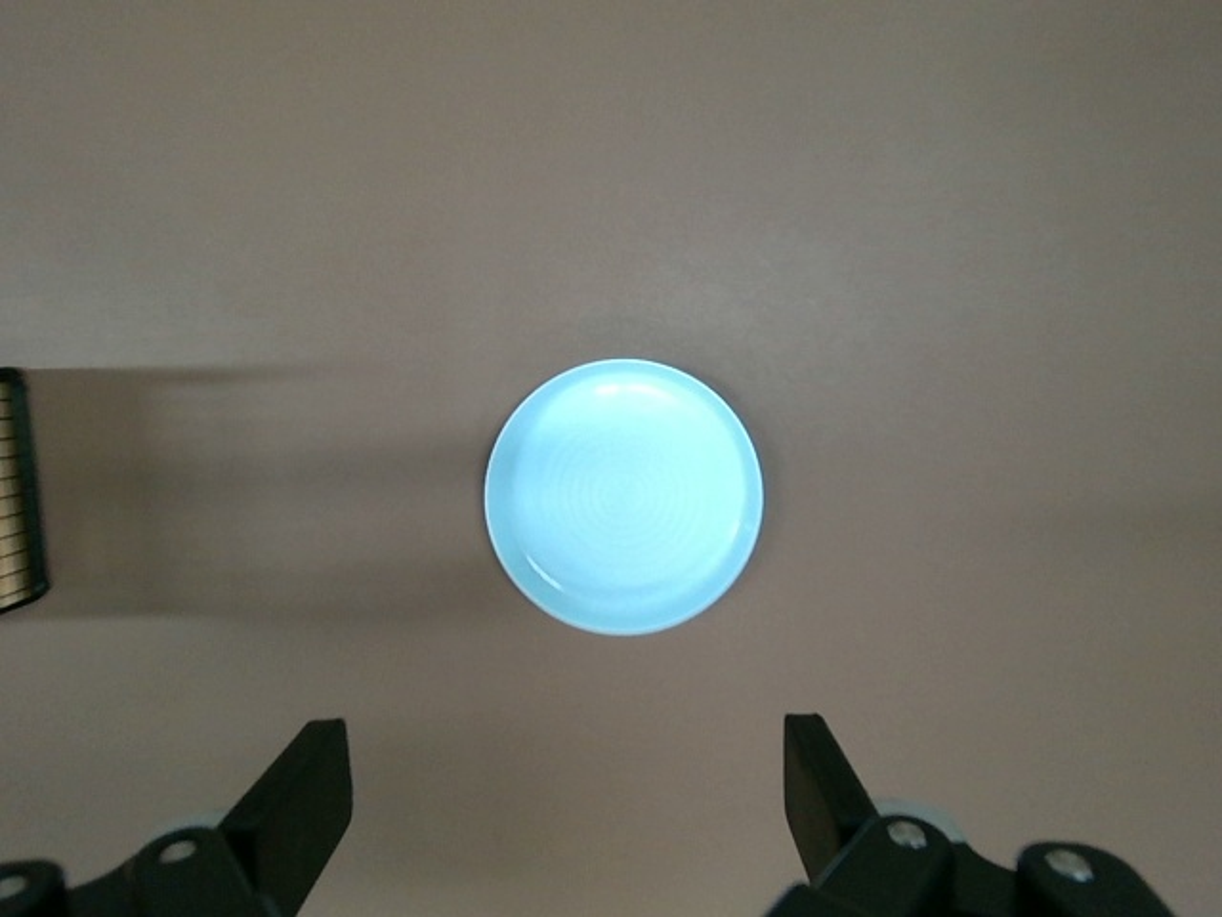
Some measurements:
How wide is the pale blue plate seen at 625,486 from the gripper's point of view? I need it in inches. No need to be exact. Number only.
7
